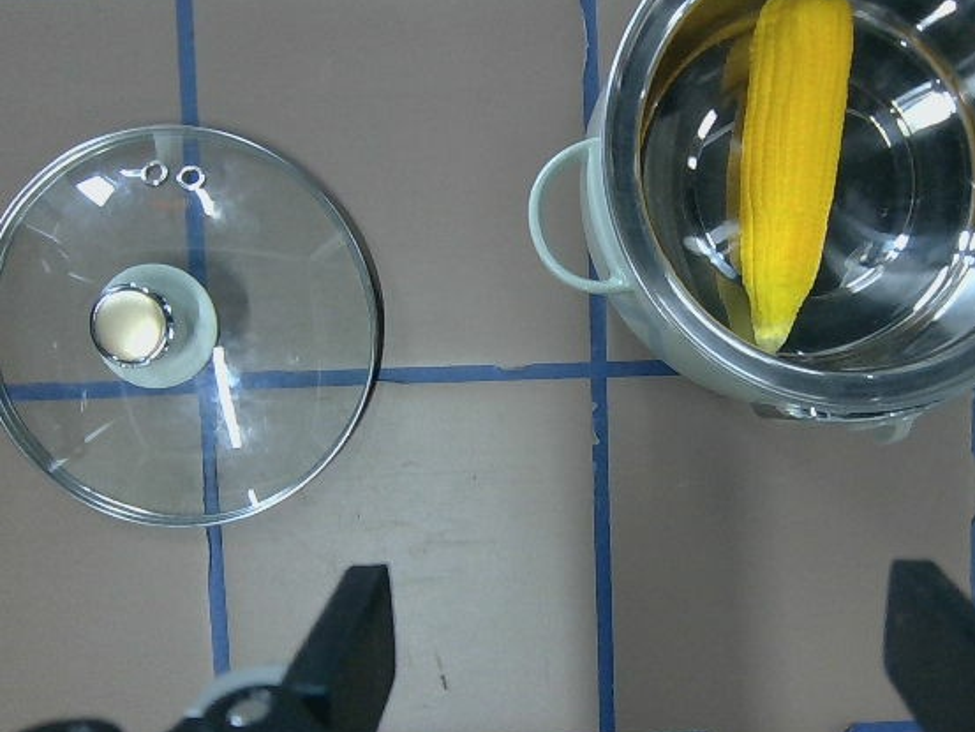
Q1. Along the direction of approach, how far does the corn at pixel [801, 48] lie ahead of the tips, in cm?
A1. 28.6 centimetres

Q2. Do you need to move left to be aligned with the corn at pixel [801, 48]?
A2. no

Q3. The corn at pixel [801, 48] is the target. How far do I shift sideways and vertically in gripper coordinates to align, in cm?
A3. right 9.2 centimetres and up 15.0 centimetres

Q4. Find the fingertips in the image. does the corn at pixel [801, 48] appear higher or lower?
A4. higher

